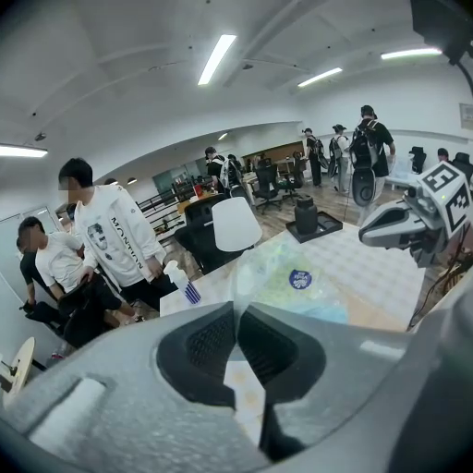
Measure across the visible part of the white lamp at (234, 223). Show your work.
Actual span ≈ 18.0 cm
Edges: (214, 231), (255, 217)
Apparent span = √((255 - 214)² + (231 - 217)²) = 43 px
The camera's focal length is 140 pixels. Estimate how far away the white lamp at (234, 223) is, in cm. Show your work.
Depth = focal length · actual span / apparent span = 140 · 18.0 / 43 = 58.6 cm
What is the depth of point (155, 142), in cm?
253.8
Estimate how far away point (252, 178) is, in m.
3.363
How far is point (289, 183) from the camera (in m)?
2.908
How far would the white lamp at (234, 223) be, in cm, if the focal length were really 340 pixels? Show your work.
Depth = focal length · actual span / apparent span = 340 · 18.0 / 43 = 142.3 cm
